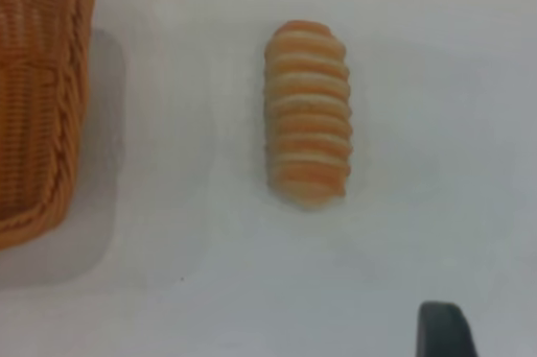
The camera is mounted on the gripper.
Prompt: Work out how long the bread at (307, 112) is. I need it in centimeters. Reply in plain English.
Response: That's around 14.4 cm.

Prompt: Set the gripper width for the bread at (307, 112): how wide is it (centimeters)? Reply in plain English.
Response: That'd be about 6.2 cm.

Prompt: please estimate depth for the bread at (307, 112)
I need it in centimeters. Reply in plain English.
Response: 44.4 cm or so.

